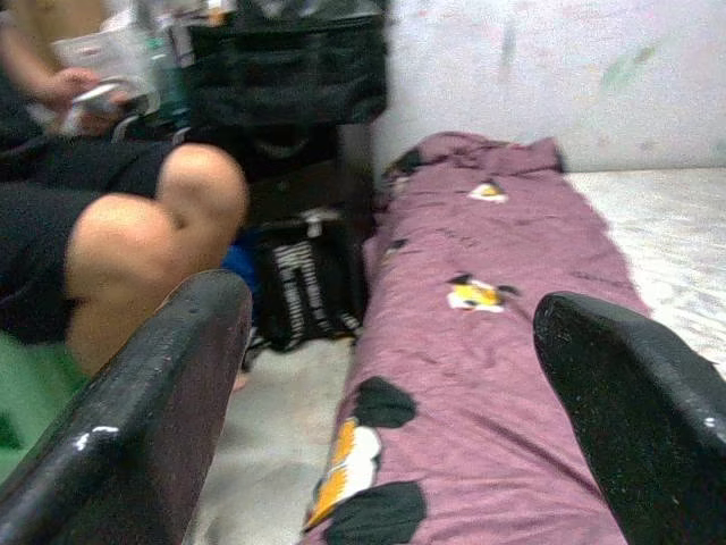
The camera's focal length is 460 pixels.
depth of the spot at pixel [323, 352]
Report lengths in centimeters. Tell me briefly. Close to 128.1 cm.
What's the camera depth reading for the spot at pixel [362, 370]? Report lengths in centimeters. Tell me briefly. Roughly 64.9 cm.
I want to know how far the spot at pixel [416, 211] is from the camera. Report lengths in centimeters. Tell me briefly. It's roughly 108.2 cm from the lens.
